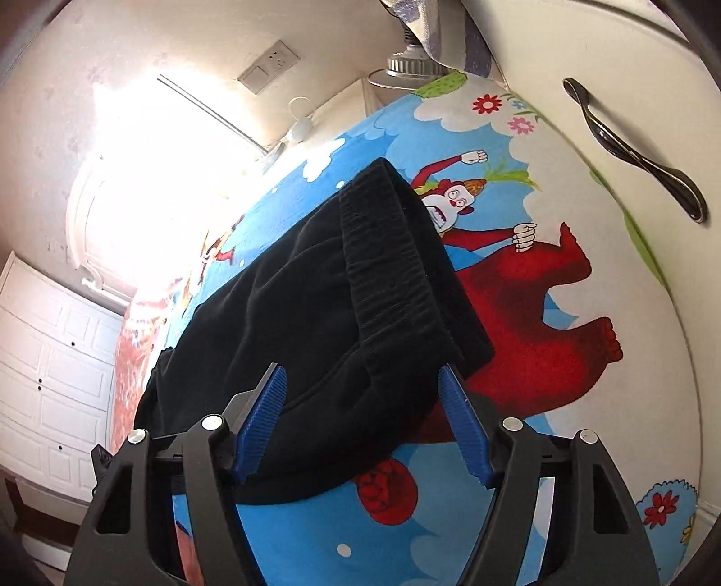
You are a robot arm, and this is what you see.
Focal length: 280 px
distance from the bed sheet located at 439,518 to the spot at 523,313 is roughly 13 centimeters
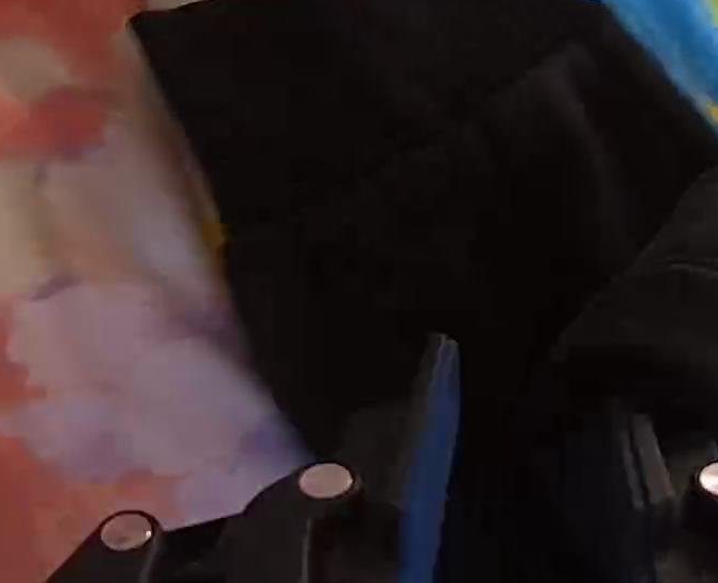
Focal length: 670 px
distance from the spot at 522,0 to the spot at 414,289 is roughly 10 centimeters
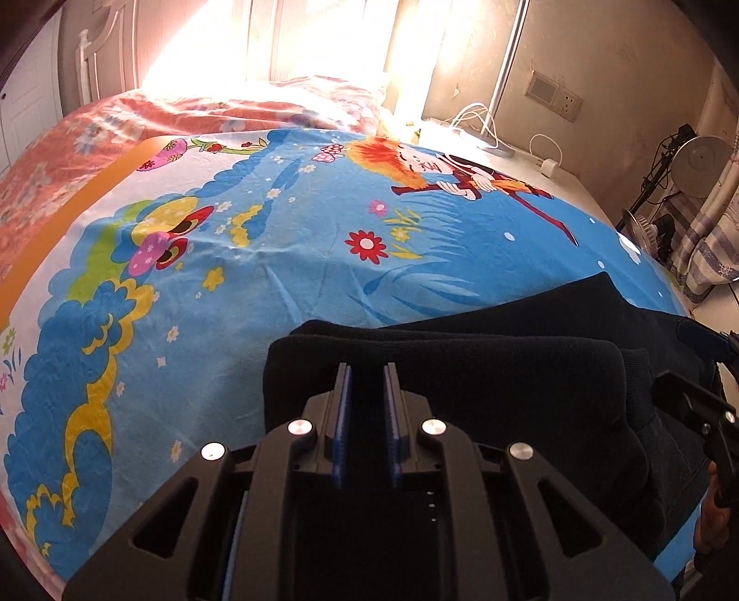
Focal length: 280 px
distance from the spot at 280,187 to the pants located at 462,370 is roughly 26 centimeters
